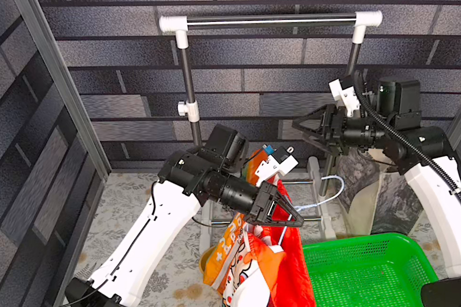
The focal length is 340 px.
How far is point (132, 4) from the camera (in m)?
0.847
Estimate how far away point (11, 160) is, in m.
0.789
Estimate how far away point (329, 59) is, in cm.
96.9
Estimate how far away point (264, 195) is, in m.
0.572
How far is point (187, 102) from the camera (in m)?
0.807
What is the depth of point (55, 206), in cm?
96.8
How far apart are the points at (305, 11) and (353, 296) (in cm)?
75.6
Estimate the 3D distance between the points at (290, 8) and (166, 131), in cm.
54.2
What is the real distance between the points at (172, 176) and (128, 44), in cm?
60.0
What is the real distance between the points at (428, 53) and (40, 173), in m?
1.094
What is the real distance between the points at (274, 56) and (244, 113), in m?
0.208
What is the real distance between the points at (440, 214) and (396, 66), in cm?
62.8
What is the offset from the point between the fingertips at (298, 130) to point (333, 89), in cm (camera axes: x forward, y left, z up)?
-3.1, -6.5, 7.5
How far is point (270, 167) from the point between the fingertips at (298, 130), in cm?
13.5
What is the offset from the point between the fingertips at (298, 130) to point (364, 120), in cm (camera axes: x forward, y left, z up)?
-7.6, -11.3, 0.3
